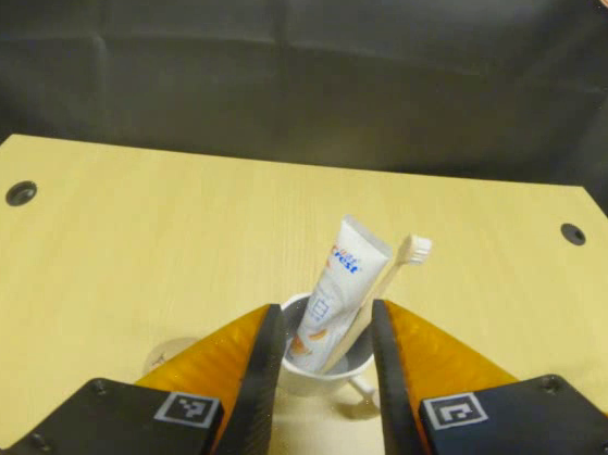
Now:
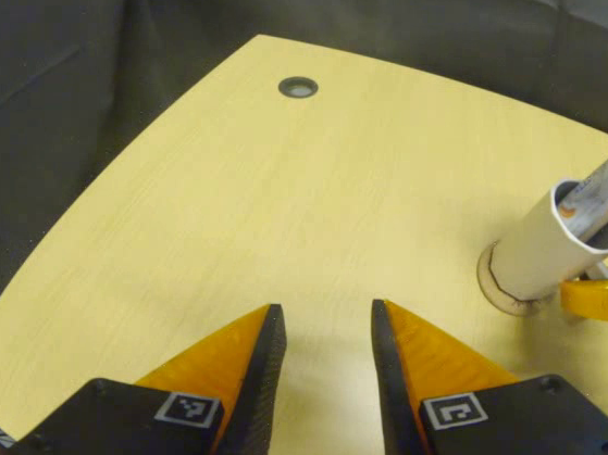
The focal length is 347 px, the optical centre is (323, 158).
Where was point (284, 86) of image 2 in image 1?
[11, 194]
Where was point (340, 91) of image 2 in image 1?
[57, 191]
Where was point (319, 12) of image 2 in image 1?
[57, 99]
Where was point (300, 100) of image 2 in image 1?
[18, 209]
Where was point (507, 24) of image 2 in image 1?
[225, 77]
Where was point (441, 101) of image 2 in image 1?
[150, 183]
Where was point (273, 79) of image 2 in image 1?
[4, 188]
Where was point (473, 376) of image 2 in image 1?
on the gripper
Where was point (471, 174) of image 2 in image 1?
[156, 270]
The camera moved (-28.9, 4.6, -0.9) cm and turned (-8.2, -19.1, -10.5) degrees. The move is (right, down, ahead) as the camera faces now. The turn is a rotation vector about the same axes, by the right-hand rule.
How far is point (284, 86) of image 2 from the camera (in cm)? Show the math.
Same point in image 1: (11, 194)
Lens distortion: too large to triangulate
Depth ~ 55.2 cm
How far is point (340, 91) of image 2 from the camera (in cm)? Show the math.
Same point in image 1: (57, 191)
Lens distortion: too large to triangulate
Depth ~ 55.5 cm
